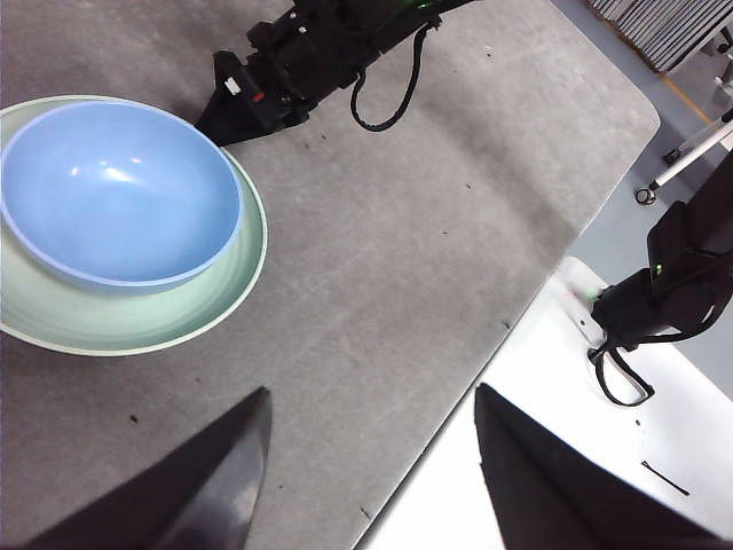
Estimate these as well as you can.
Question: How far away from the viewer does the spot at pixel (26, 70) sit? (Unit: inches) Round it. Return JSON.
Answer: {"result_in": 15}

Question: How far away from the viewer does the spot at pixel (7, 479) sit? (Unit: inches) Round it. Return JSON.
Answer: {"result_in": 11}

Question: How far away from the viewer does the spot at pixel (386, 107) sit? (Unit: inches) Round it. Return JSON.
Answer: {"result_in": 22}

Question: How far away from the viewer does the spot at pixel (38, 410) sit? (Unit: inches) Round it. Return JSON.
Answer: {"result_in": 12}

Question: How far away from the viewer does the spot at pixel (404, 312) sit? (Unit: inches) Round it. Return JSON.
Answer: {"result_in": 17}

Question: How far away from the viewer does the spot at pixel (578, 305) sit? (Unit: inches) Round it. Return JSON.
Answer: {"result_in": 21}

